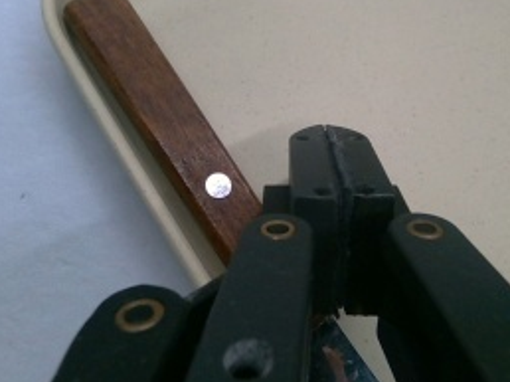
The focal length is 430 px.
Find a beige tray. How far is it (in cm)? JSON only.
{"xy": [503, 68], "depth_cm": 15.1}
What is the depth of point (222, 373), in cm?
4.5
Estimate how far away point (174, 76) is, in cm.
10.6
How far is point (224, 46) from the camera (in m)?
0.127
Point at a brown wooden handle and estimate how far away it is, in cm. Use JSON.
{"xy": [159, 105], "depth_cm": 10.1}
